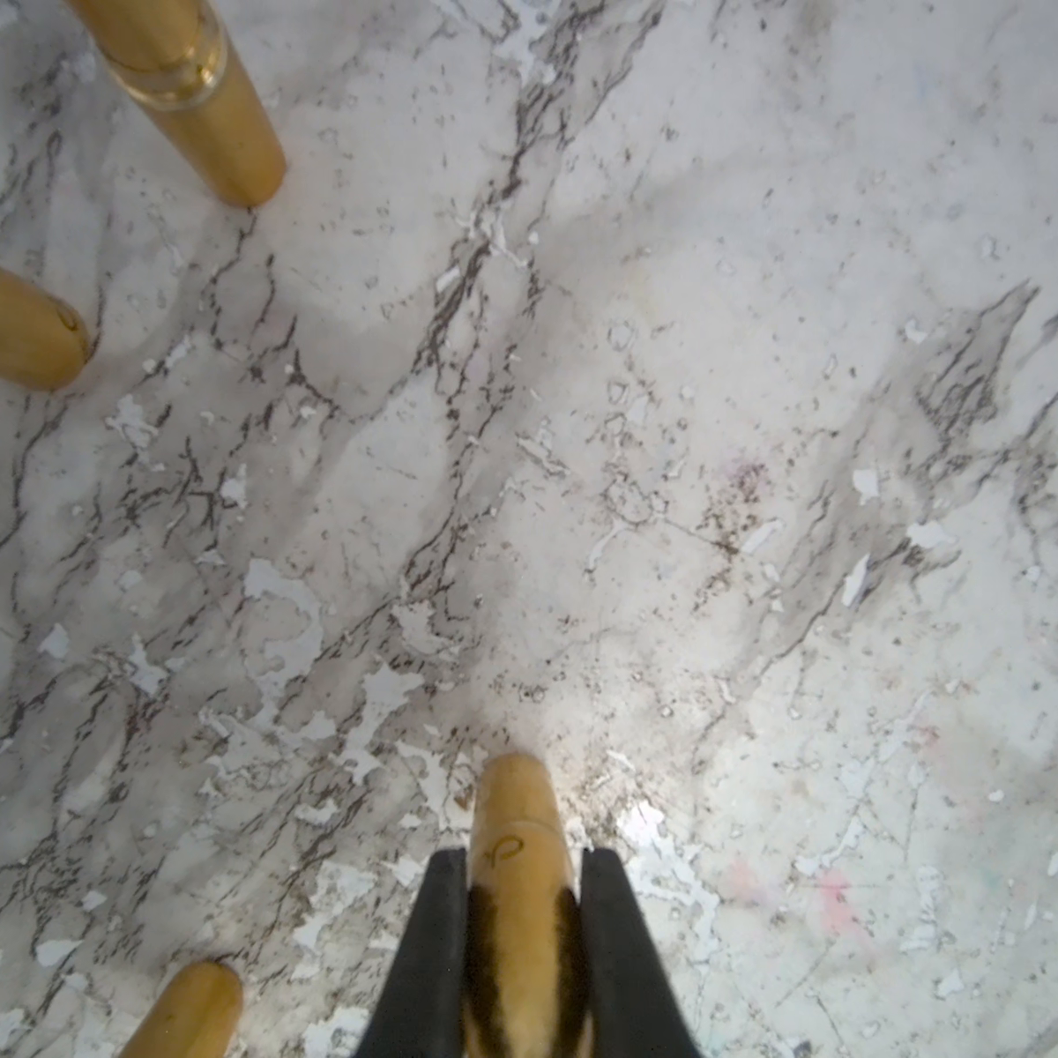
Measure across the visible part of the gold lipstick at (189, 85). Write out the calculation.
Real size ≈ 1.7 cm
Opposite edges: (146, 113), (238, 56)
Size in pixels = √((238 − 146)² + (113 − 56)²) = 108 px
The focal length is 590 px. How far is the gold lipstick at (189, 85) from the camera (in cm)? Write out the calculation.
Distance = focal length × real size / size in pixels = 590 × 1.7 / 108 = 9.3 cm
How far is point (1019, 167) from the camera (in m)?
0.141
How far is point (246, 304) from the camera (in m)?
0.129
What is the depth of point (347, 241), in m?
0.130
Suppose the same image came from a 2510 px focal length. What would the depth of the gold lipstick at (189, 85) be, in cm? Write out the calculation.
Distance = focal length × real size / size in pixels = 2510 × 1.7 / 108 = 39.5 cm
